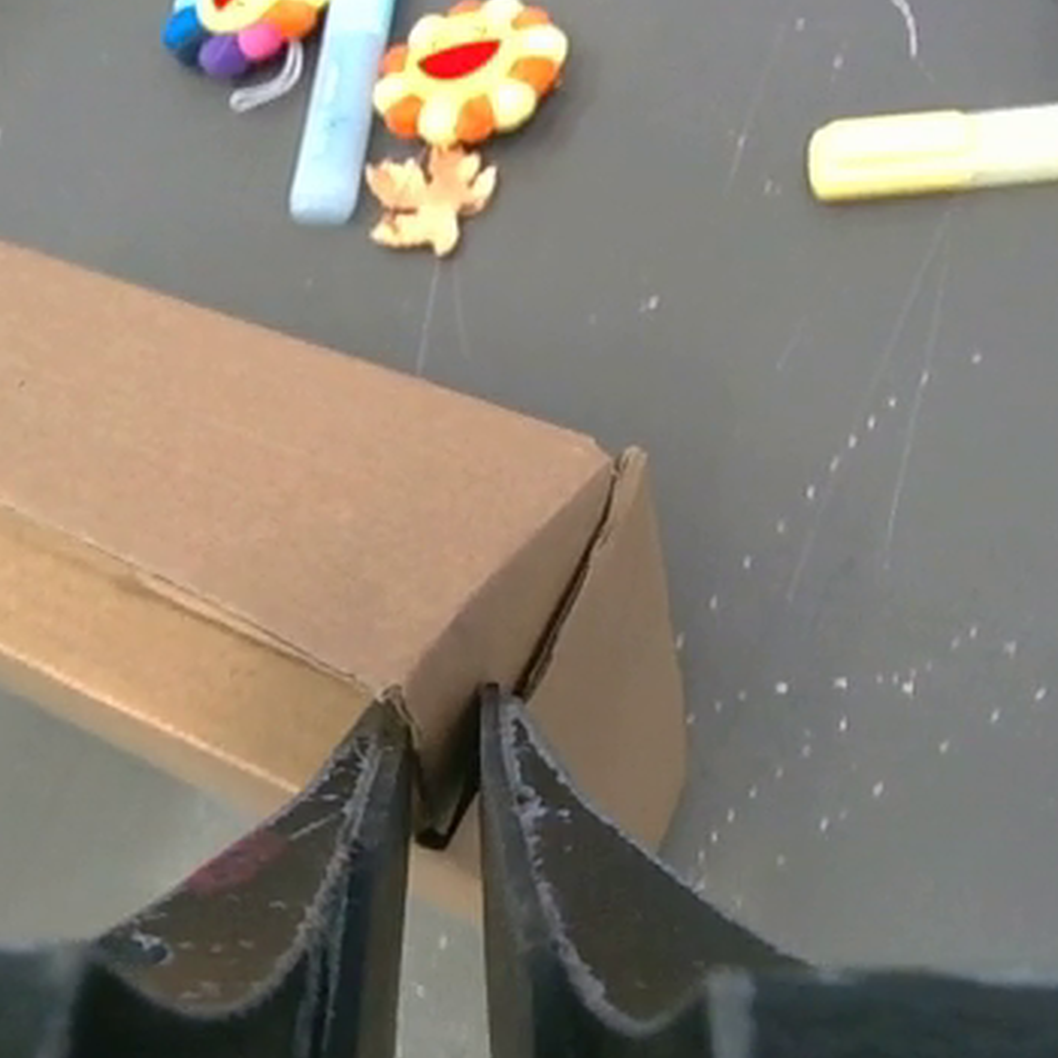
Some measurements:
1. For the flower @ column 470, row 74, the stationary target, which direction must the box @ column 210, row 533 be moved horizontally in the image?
right
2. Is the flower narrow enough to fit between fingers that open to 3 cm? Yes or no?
No.
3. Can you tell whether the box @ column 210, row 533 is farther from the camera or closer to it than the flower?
closer
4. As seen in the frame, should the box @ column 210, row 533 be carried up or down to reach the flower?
up
